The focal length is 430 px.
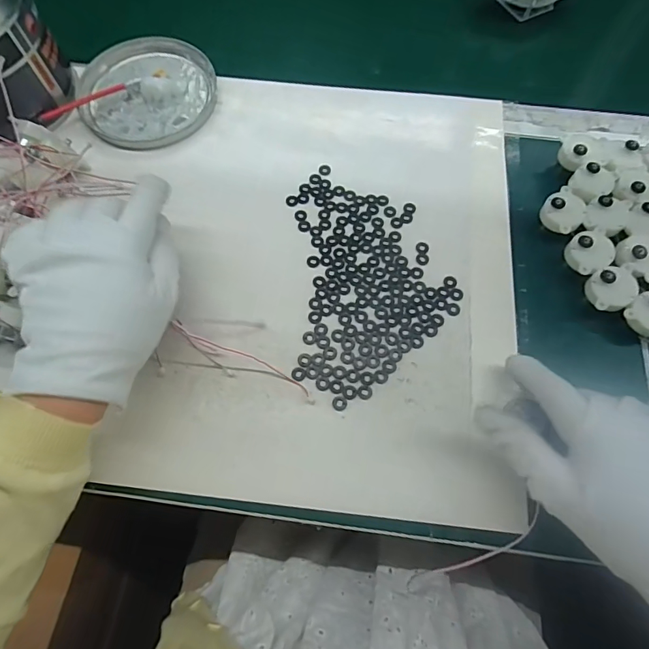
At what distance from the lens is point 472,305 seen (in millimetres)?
338

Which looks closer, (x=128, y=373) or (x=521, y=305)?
(x=128, y=373)

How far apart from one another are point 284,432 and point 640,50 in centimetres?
84.7

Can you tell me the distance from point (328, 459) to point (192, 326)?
0.140 metres

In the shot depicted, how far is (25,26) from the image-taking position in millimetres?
338

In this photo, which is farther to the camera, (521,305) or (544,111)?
(544,111)

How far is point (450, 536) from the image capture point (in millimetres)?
286

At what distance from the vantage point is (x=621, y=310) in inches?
12.38

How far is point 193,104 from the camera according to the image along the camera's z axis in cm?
41.1

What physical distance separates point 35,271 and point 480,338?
0.303 meters

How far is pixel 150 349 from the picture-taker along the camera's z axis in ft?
0.896

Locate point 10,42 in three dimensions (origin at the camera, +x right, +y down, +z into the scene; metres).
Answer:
(-0.249, -0.224, 0.332)

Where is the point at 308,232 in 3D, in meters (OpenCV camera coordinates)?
(-0.013, -0.079, 0.362)

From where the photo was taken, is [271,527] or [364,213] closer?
[364,213]

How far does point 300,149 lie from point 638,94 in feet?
2.187

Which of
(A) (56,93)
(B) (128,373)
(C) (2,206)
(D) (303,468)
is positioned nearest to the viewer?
(B) (128,373)

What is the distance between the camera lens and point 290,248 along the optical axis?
356 millimetres

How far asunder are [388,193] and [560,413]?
0.730ft

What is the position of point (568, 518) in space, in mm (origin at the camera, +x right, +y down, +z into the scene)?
(132, 105, 236)

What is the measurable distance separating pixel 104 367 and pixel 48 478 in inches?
2.56

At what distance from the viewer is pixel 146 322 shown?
265mm

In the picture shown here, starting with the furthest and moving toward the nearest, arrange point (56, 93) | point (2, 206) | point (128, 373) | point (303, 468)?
point (56, 93) > point (2, 206) > point (303, 468) > point (128, 373)

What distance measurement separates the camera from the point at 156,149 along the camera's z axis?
0.387 m
